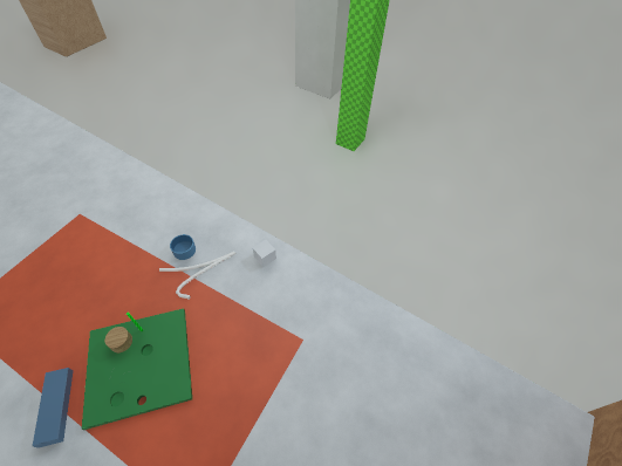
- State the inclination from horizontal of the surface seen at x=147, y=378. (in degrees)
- 0 degrees
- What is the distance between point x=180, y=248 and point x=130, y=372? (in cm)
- 22 centimetres
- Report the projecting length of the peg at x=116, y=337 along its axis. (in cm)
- 2 centimetres
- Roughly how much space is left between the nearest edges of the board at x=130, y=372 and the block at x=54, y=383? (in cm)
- 2 centimetres
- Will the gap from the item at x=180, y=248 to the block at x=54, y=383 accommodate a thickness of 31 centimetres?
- Nope
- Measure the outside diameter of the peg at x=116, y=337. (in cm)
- 3 centimetres
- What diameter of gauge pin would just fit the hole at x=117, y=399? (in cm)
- 2 centimetres
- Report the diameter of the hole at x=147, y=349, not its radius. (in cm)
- 2 centimetres
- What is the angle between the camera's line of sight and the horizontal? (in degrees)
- 53 degrees
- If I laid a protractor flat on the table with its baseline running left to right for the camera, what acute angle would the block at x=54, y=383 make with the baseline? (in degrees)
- 75 degrees
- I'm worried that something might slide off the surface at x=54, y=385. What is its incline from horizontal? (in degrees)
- 0 degrees
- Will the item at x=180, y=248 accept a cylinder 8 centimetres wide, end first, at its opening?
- Nope
